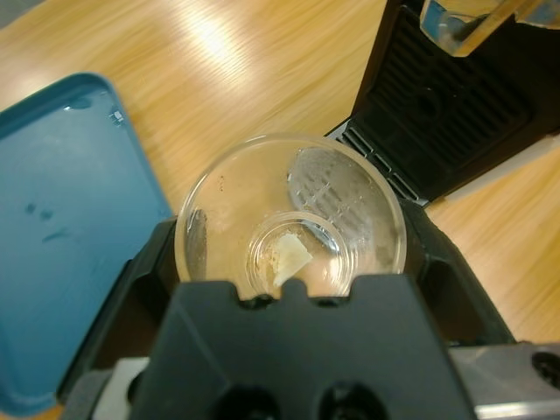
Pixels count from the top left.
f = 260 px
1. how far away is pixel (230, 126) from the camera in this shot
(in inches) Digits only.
8.7
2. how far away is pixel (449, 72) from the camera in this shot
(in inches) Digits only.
4.4
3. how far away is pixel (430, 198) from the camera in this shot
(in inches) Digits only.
6.9
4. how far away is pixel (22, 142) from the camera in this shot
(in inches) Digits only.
8.6
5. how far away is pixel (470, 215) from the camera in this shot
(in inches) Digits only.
7.9
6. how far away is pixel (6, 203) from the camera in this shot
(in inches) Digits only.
8.1
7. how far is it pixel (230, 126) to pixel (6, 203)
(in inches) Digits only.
7.7
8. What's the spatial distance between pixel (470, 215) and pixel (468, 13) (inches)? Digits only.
6.8
